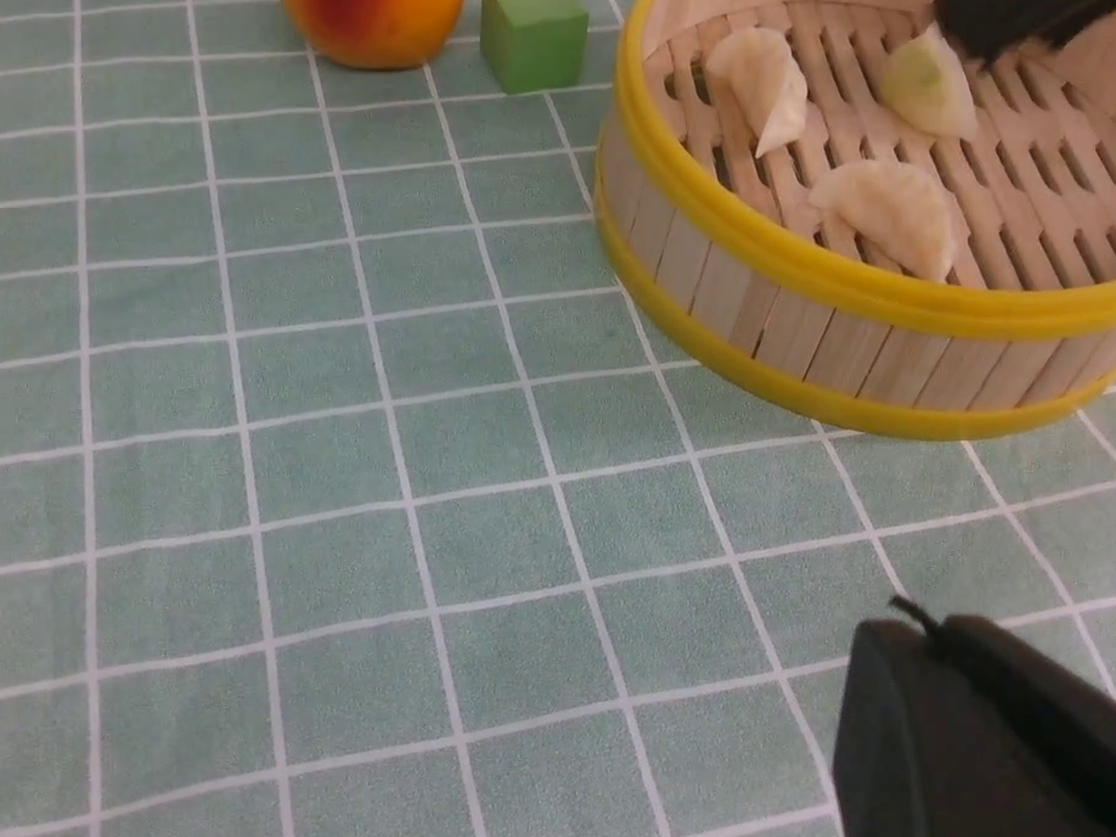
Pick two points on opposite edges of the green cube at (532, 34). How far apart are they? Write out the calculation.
True span ≈ 4.6 cm
Endpoints: (480, 34), (586, 34)
Span in the image = 586 − 480 = 106 px
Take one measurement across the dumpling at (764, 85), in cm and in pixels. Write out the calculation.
True span ≈ 2.6 cm
Endpoints: (737, 102), (798, 66)
Span in the image = √((798 − 737)² + (102 − 66)²) = 71 px
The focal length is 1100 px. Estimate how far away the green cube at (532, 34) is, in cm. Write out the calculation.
Distance = focal length × true span / span in the image = 1100 × 4.6 / 106 = 47.7 cm
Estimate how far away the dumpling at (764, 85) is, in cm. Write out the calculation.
Distance = focal length × true span / span in the image = 1100 × 2.6 / 71 = 40.3 cm
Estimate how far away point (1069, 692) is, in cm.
9.5
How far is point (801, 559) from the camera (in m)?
0.341
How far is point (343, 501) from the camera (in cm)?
34.3
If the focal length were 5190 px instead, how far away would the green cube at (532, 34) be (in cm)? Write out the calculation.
Distance = focal length × true span / span in the image = 5190 × 4.6 / 106 = 225.2 cm
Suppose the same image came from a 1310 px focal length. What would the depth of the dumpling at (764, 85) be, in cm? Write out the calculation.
Distance = focal length × true span / span in the image = 1310 × 2.6 / 71 = 48.0 cm
